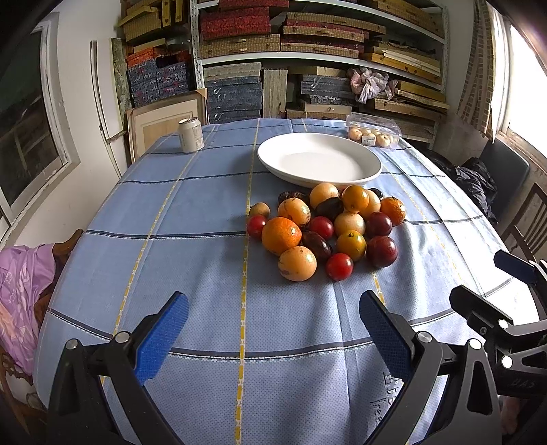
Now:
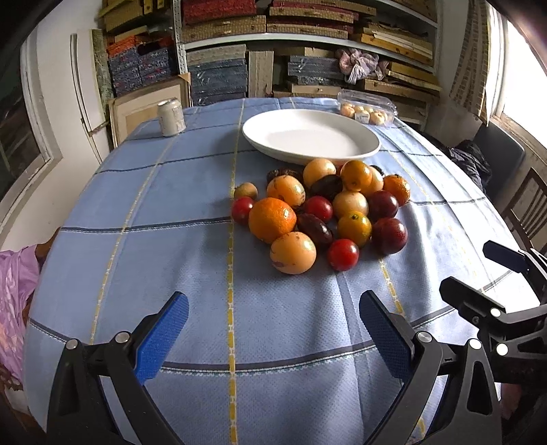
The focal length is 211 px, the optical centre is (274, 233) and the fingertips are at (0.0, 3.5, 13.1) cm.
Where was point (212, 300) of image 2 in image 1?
[228, 300]
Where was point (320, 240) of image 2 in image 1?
[321, 254]
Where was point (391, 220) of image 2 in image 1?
[383, 239]
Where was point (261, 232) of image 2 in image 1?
[272, 246]
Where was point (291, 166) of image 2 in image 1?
[300, 189]
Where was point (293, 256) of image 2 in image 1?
[297, 266]
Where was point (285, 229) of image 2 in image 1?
[292, 244]
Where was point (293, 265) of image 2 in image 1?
[296, 273]
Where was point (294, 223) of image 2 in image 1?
[299, 239]
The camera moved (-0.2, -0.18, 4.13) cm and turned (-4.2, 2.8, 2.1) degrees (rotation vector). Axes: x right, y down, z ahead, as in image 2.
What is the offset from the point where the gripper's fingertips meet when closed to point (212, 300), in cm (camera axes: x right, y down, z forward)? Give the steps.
Same point in image 1: (228, 300)
Lens distortion: small
Corrected for the turn = (228, 300) rotated by (4.2, -2.8, -2.1) degrees = (220, 286)
Parallax in y = 286 - 300 = -14 px
Pixels from centre = 286 - 233 = 53 px
Depth = (focal length × move down - pixels from centre × move ahead) / parallax = (211 × (-0.18) - 53 × 4.13) / (-14) = (-37.98 - 218.89) / (-14) = -256.87 / (-14) = 18.3 cm
Right of the camera ≈ -5.8 cm
Down from the camera ≈ 6.3 cm
From the fingertips = (right, down, depth) - fingertips = (-5.8, 6.3, 18.3) - (0.0, 3.5, 13.1) = (-5.8, 2.8, 5.2) cm
Would the fingertips close on that exact spot? no
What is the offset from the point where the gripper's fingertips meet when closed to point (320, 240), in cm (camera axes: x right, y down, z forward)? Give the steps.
Same point in image 1: (321, 254)
Lens distortion: small
Corrected for the turn = (321, 254) rotated by (4.2, -2.8, -2.1) degrees = (311, 237)
Parallax in x = 311 - 320 = -9 px, too small to triangulate
Depth ≈ 19.4 cm
Right of the camera = (x - centre x) × depth / focal length = (320 - 274) × 19.4 / 211 = 4.2 cm
Down from the camera = (y - centre y) × depth / focal length = (240 - 233) × 19.4 / 211 = 0.6 cm
From the fingertips = (right, down, depth) - fingertips = (4.2, 0.6, 19.4) - (0.0, 3.5, 13.1) = (4.2, -2.9, 6.3) cm
Would the fingertips close on that exact spot? no
